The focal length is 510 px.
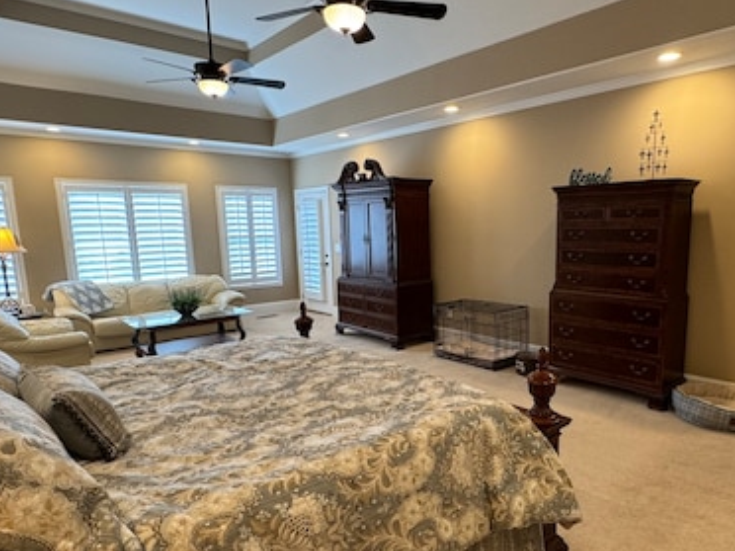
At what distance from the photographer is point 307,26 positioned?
581cm

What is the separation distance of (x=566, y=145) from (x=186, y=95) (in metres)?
5.25

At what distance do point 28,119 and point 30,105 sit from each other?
0.17 metres

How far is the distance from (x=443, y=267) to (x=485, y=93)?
2.21 meters

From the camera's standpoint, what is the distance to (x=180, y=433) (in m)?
1.96

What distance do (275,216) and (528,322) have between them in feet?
17.2

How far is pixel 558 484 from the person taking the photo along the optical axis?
6.21 feet

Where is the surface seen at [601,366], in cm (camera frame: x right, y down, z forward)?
(202, 79, 408)

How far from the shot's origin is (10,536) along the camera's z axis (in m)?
1.10

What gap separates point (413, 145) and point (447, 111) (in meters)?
0.92

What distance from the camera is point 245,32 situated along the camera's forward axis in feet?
21.0

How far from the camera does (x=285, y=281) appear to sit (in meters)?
9.26

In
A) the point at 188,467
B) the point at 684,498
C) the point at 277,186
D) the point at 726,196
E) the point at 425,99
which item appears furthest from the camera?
the point at 277,186

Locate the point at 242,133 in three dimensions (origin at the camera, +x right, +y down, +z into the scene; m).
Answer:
(-1.79, -2.09, 8.15)

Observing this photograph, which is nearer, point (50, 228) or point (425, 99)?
point (425, 99)

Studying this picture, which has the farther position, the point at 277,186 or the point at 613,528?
the point at 277,186

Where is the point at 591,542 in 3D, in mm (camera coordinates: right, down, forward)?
(1074, 1273, 2212)

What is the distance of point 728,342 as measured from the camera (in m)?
3.72

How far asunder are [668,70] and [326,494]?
14.0 ft

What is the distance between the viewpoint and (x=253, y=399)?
226 cm

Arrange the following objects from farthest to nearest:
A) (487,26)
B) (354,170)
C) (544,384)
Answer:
(354,170)
(487,26)
(544,384)

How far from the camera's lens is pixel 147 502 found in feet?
4.55

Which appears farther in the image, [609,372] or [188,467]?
[609,372]
